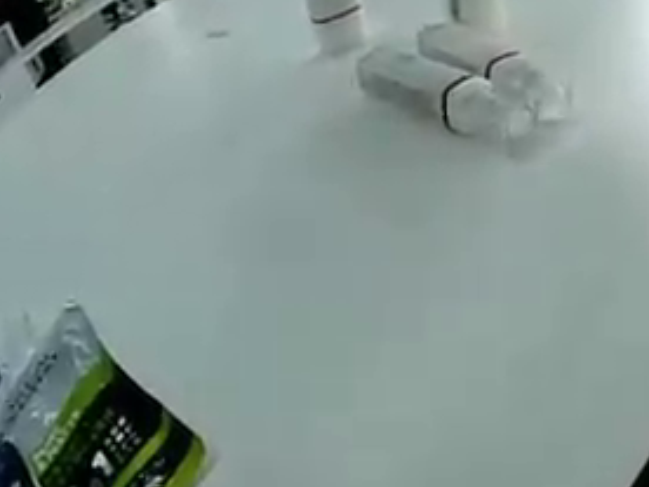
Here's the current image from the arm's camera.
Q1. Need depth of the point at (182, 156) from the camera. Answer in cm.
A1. 34.8 cm

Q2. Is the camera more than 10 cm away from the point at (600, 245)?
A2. yes

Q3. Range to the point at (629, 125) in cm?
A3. 23.5 cm

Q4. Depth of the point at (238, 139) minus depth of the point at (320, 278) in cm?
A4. 12.0 cm

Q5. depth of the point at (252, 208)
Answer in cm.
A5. 27.0 cm

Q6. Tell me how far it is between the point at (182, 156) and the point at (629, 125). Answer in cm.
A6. 28.8 cm

